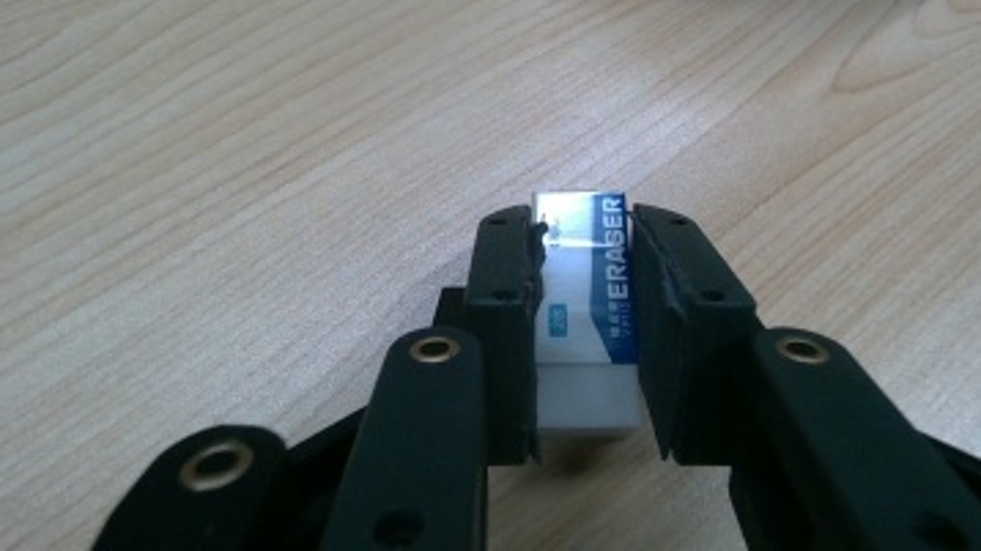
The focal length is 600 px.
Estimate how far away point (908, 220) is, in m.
0.123
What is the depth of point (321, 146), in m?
0.132
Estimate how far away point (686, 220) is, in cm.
9.3
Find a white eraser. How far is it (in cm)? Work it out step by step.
Location: (585, 322)
Edge pixels: (581, 194), (589, 435)
Size in pixels = √((589 - 581)² + (435 - 194)²) = 241 px
Physical size ≈ 3.9 cm
Distance = focal length · physical size / size in pixels = 600 · 3.9 / 241 = 9.7 cm
